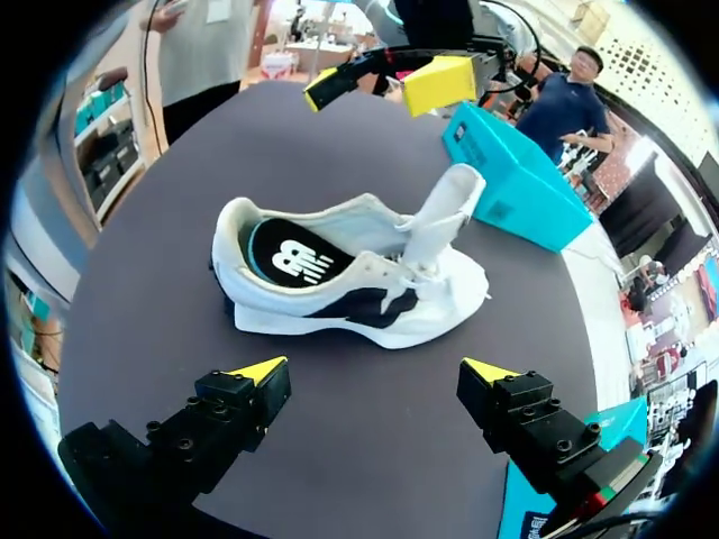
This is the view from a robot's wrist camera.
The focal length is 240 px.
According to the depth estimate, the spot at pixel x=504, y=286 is 345 millimetres from the camera.
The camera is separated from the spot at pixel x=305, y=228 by 191 millimetres.
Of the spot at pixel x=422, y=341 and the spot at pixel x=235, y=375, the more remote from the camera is the spot at pixel x=422, y=341.
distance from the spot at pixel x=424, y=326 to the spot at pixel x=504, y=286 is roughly 209 millimetres
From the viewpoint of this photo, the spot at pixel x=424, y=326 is 220 millimetres away.
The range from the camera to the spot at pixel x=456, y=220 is 125 millimetres.
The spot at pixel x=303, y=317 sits 184 millimetres from the camera.
